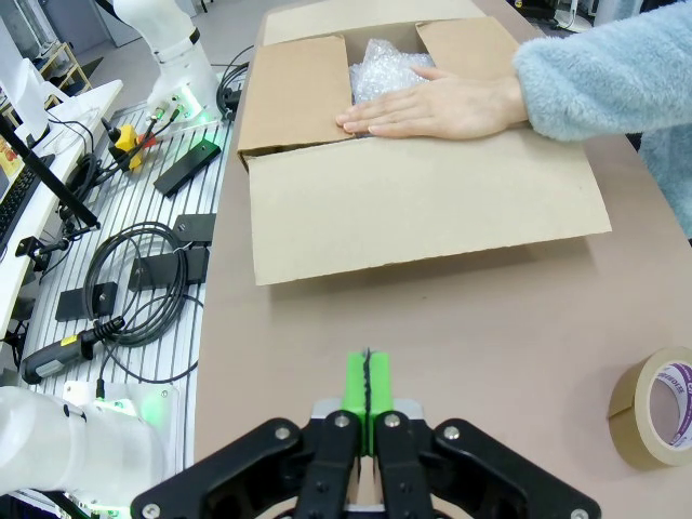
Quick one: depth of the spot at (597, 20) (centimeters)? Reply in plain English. The spot at (597, 20) lies at roughly 209.9 centimeters from the camera.
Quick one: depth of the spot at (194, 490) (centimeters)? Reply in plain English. The spot at (194, 490) lies at roughly 7.4 centimeters from the camera.
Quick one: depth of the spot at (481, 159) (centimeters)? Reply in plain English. The spot at (481, 159) lies at roughly 32.1 centimeters from the camera.
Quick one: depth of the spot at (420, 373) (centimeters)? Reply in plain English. The spot at (420, 373) lies at roughly 33.4 centimeters from the camera.
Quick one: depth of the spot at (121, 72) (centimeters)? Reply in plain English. The spot at (121, 72) lies at roughly 282.3 centimeters from the camera.
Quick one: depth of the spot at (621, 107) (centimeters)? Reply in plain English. The spot at (621, 107) lies at roughly 25.8 centimeters from the camera.
